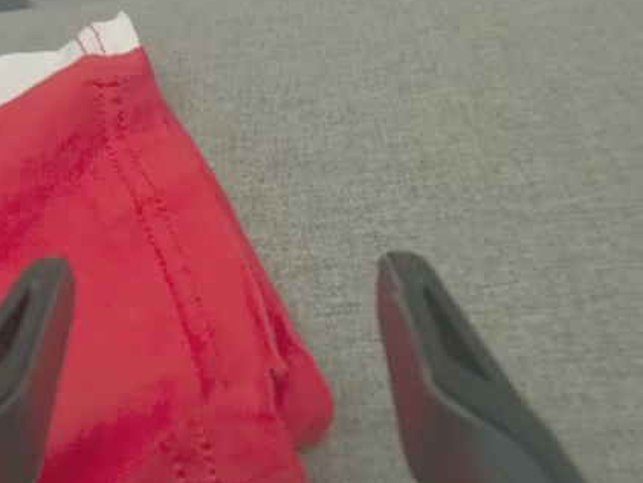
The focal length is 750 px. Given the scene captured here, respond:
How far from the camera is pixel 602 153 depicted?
162 mm

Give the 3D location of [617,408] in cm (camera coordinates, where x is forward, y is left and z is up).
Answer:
(12.7, -4.6, -2.6)

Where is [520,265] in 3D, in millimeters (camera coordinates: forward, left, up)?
(146, -36, -4)

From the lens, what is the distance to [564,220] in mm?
152

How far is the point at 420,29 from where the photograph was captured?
0.196 meters

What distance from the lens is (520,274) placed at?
5.70 inches

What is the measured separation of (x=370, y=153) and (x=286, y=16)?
6.2 cm

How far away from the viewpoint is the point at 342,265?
0.493ft

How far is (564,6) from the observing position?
19.7 centimetres

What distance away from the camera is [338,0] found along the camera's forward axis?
209mm

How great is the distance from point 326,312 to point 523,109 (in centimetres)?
6.7

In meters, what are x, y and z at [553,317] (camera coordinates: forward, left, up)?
(0.138, -0.040, -0.013)

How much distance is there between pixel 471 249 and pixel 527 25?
74 mm

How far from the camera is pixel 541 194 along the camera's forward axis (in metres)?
0.157

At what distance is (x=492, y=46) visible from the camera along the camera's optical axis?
7.42 inches
